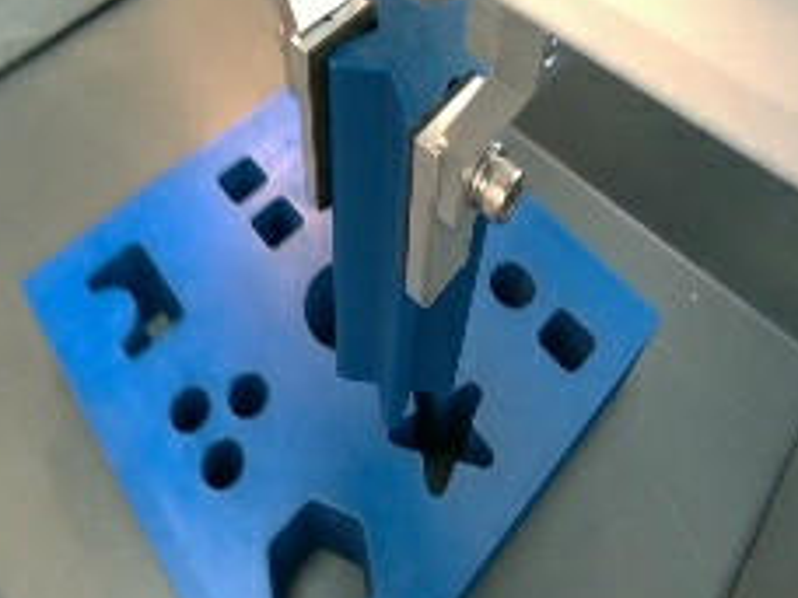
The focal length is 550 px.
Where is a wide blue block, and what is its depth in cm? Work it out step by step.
Pixel: (183, 323)
Endpoints: (78, 238), (491, 555)
Span in pixels = sqrt((491 - 78)^2 + (555 - 238)^2) = 521 px
Real span ≈ 24.2 cm
Distance from the camera = focal length * real span / span in pixels = 550 * 24.2 / 521 = 25.5 cm
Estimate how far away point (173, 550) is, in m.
0.223
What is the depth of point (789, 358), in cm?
31.8
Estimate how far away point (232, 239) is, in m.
0.292
